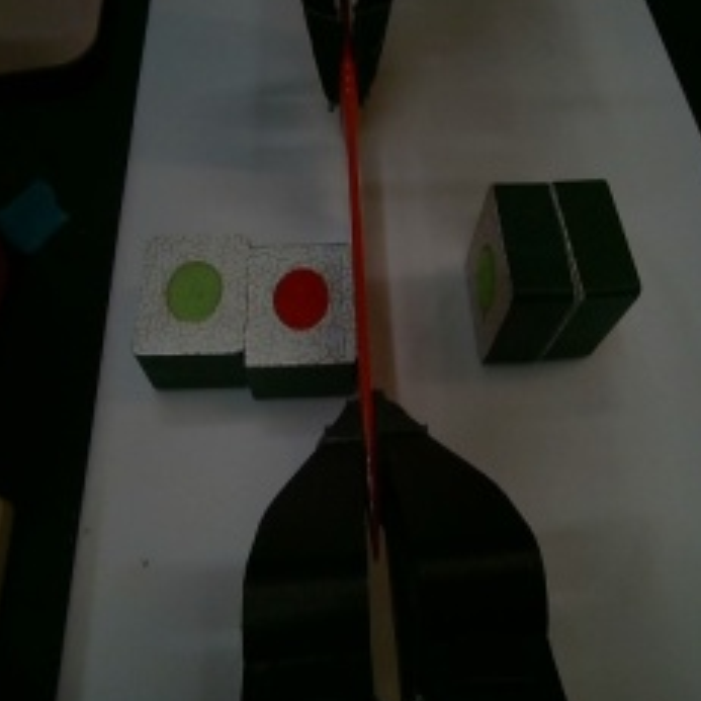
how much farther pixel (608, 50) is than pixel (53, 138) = 0.037 meters
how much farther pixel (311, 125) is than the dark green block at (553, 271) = 0.075 meters
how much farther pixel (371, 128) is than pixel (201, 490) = 0.063 meters
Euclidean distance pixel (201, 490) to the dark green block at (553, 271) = 0.138 meters
